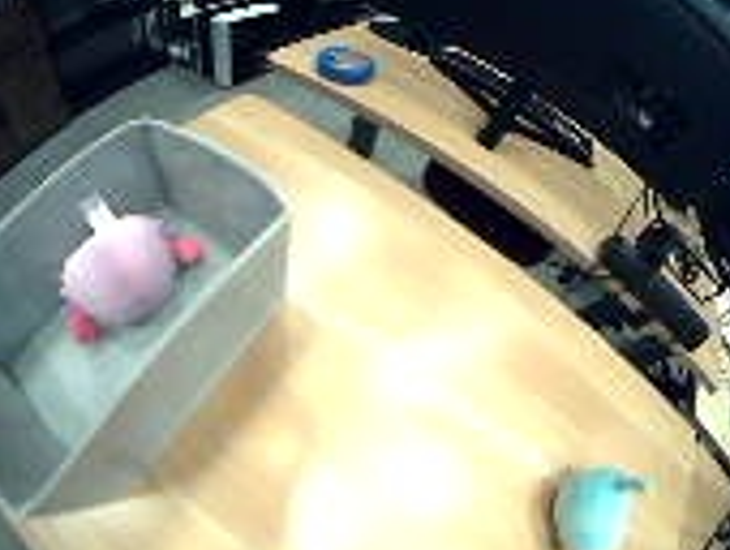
Q1. Camera distance of the surface at (x=564, y=401)? Give it in cm.
A1. 41.8

Q2. Who is nearer to the camera, the surface at (x=130, y=135) or the surface at (x=130, y=53)?
A2. surface at (x=130, y=135)

Q3. For the surface at (x=611, y=401) and the surface at (x=401, y=100), whose distance to the camera is larger?
A3. surface at (x=401, y=100)

Q4. The surface at (x=246, y=320) and the surface at (x=641, y=410): which is further from the camera?
A4. surface at (x=641, y=410)

Q5. What is the distance between the surface at (x=401, y=100) and the surface at (x=564, y=401), measured point to point? Give it in cm.
A5. 60.6

